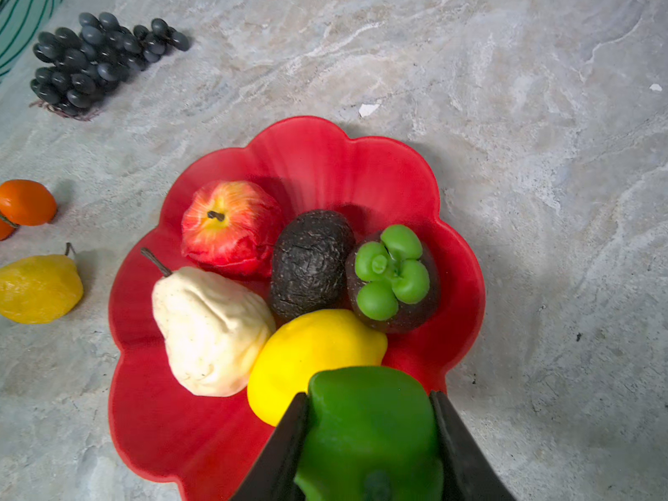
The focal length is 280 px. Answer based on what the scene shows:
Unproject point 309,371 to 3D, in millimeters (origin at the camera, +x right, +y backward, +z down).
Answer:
(-12, -158, 62)

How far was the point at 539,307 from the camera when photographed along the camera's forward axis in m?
0.18

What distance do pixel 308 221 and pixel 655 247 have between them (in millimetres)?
245

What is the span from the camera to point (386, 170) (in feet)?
0.67

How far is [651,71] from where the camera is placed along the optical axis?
0.21m

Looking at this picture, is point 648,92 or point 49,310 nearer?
point 648,92

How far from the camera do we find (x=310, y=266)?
18.4 cm

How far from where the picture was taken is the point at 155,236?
234 mm

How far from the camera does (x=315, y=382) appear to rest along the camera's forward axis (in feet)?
0.29

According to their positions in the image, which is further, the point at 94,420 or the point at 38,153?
the point at 38,153

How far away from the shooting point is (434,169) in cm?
23.8

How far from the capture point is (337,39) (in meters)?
0.32

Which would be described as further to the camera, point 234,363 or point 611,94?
point 611,94

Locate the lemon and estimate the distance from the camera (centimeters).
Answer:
(312, 347), 16.2 centimeters

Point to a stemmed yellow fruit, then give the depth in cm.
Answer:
(34, 288), 26.4 cm

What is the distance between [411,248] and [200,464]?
0.17 m

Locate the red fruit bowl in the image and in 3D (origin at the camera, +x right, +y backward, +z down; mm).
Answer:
[317,138], at (-12, -225, -83)

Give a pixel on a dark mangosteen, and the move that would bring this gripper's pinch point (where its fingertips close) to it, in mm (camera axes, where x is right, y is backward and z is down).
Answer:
(392,277), offset (21, -55, -36)

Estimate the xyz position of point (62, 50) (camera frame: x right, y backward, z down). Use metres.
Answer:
(-0.293, -0.346, -0.204)

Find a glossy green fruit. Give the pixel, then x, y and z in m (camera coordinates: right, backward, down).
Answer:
(369, 429), at (0.009, -0.072, 0.043)

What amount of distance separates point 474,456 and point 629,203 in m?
0.24

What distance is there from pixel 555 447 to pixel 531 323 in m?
0.07
